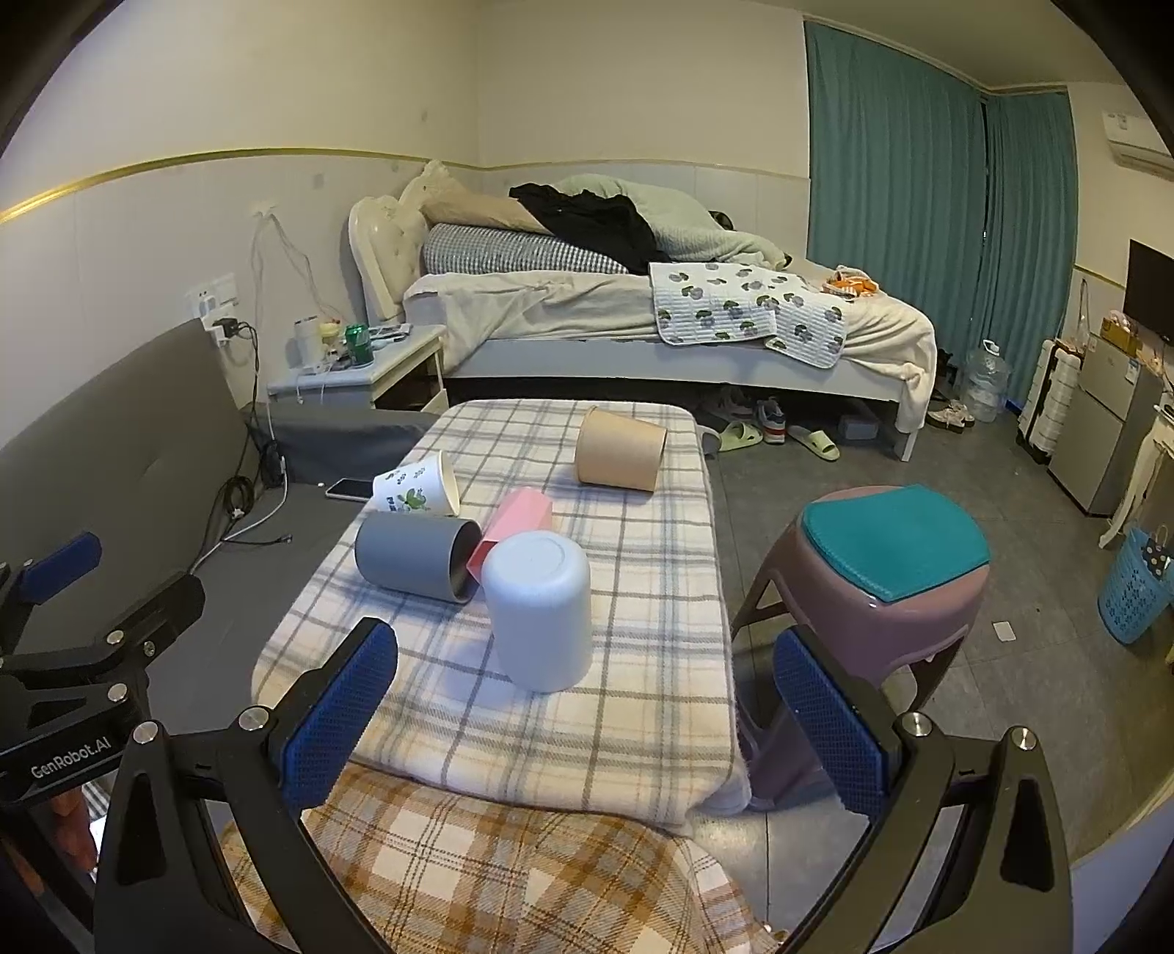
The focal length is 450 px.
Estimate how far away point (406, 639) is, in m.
0.342
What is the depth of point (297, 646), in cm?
32.4
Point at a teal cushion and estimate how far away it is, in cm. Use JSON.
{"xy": [902, 541], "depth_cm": 48.1}
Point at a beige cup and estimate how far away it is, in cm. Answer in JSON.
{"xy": [617, 452], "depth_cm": 47.2}
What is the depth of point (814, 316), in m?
1.274
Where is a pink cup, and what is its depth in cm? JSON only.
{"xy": [523, 511], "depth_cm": 39.3}
